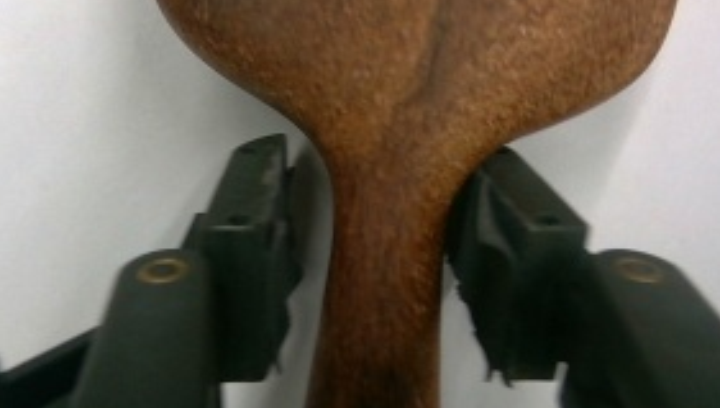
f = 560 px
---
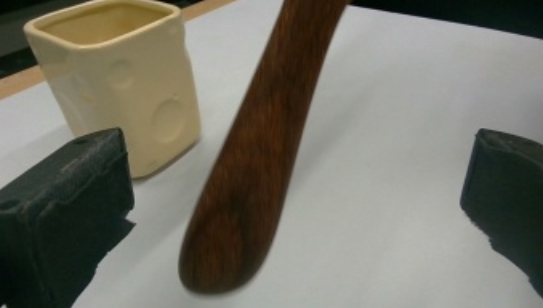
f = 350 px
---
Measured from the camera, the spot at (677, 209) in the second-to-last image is 12.1cm away.
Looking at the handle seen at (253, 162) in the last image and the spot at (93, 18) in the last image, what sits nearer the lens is the handle seen at (253, 162) in the last image.
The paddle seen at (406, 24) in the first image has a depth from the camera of 7.6cm.
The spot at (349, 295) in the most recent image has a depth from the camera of 19.7cm.
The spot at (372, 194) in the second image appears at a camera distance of 25.6cm.
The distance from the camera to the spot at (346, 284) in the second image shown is 20.3cm.
